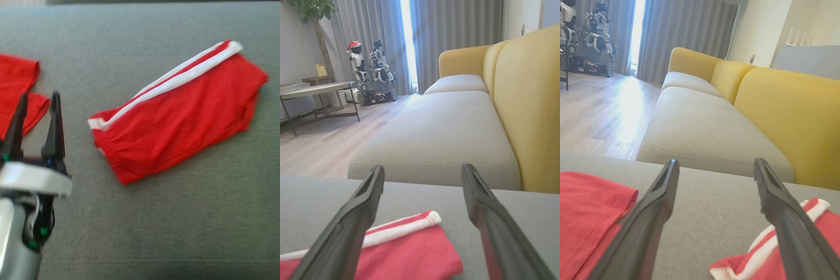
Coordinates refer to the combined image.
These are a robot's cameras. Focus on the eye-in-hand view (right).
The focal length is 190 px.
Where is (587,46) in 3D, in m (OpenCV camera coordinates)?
(-1.580, -1.316, 2.807)

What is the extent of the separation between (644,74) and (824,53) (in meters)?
3.02

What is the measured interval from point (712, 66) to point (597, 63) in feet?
5.50

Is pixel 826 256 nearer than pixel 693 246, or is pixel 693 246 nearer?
pixel 826 256

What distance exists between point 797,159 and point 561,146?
117.3cm

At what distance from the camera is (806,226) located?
0.06 meters

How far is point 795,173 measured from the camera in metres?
0.73

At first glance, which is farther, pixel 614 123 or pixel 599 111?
pixel 599 111

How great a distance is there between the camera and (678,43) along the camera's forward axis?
3.39 meters

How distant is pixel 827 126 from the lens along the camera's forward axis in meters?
0.63

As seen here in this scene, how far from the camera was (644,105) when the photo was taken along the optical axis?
2112 millimetres

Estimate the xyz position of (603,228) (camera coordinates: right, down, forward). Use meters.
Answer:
(-0.111, 0.103, 0.221)

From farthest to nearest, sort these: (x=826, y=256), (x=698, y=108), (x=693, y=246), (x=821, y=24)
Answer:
(x=821, y=24), (x=698, y=108), (x=693, y=246), (x=826, y=256)

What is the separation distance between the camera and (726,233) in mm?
272

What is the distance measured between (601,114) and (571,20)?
2258mm

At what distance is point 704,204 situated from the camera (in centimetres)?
32.5

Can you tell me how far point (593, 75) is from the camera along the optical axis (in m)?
2.83
